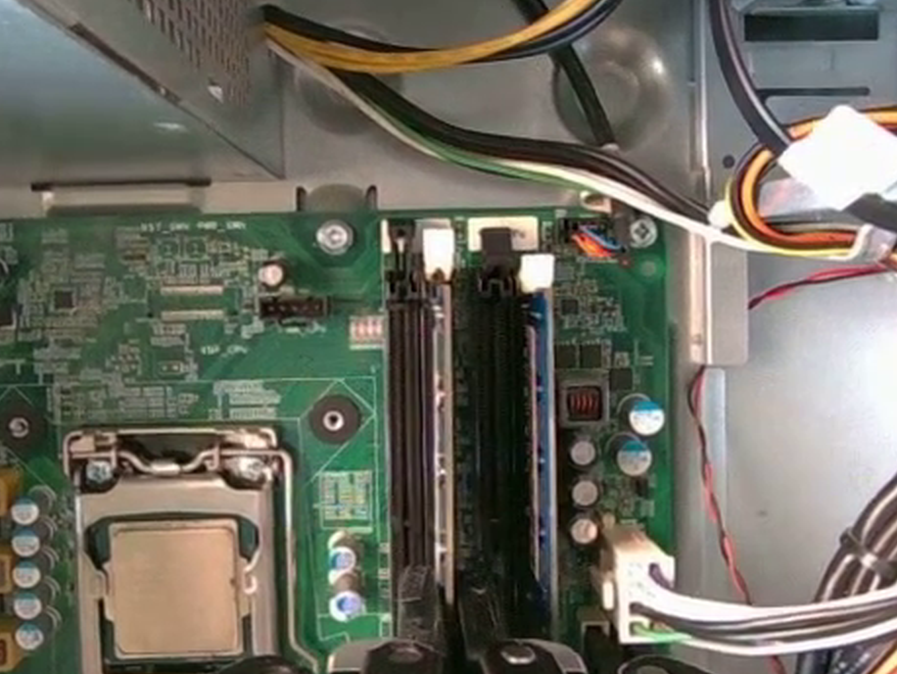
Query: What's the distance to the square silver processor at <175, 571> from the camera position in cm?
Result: 18.1 cm.
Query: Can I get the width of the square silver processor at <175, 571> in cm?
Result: 3.1 cm.
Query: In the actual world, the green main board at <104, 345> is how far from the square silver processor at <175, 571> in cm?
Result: 5.6 cm.
